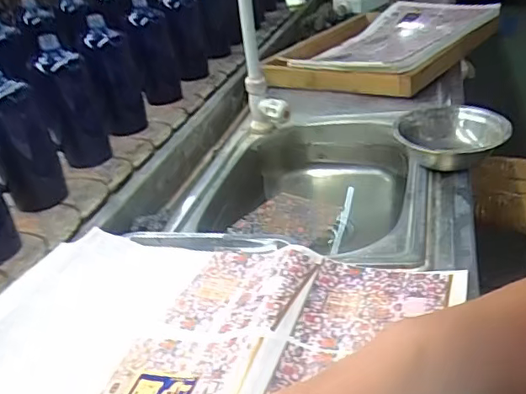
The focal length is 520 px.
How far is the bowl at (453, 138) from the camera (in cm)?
77.2
